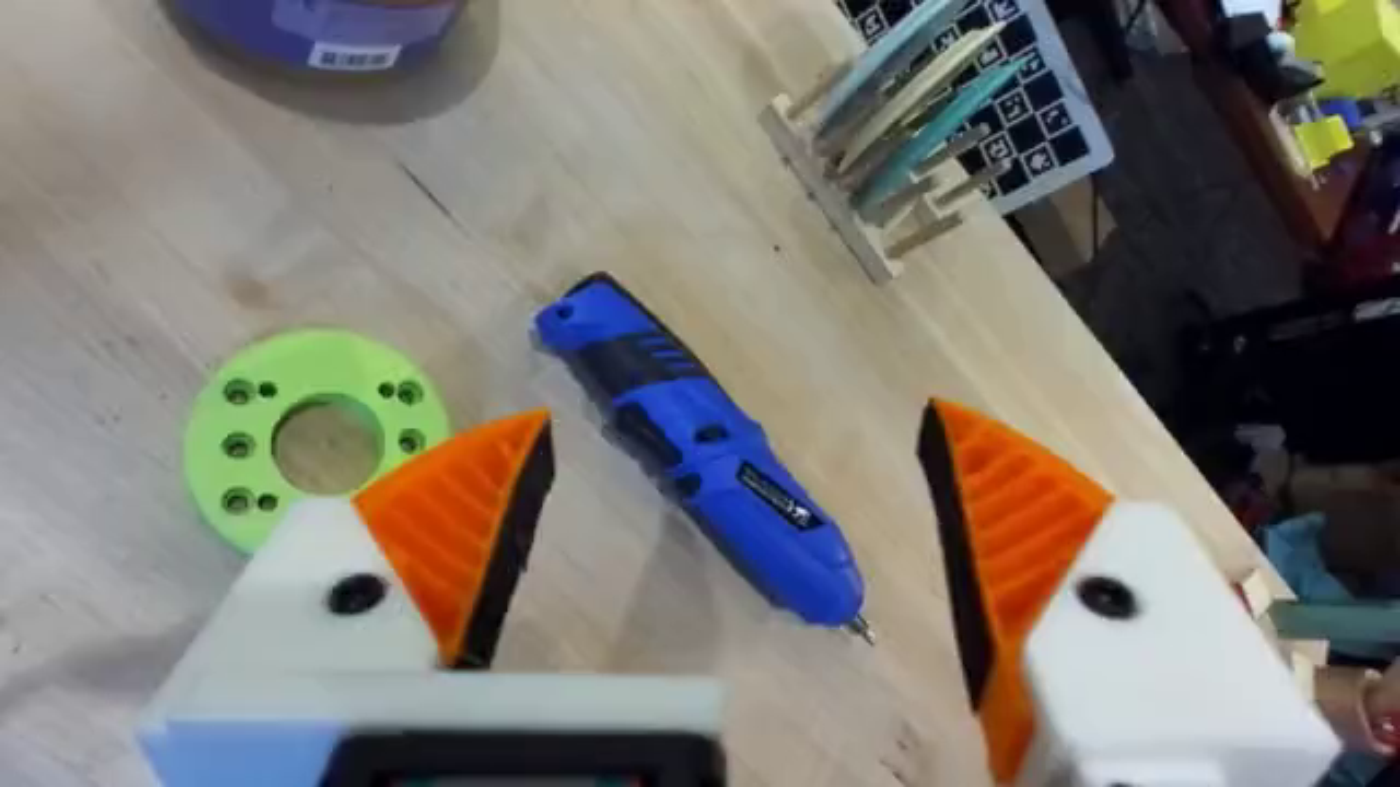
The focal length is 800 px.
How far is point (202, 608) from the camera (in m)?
0.277
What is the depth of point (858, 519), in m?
0.443
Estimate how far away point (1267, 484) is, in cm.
210.9
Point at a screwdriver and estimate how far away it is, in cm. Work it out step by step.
Pixel: (701, 447)
Opposite edges: (674, 502), (757, 424)
Size in pixels = sqrt((757 - 674)^2 + (502 - 424)^2) = 114 px
Physical size: about 5.2 cm
Depth = focal length * physical size / size in pixels = 800 * 5.2 / 114 = 36.5 cm
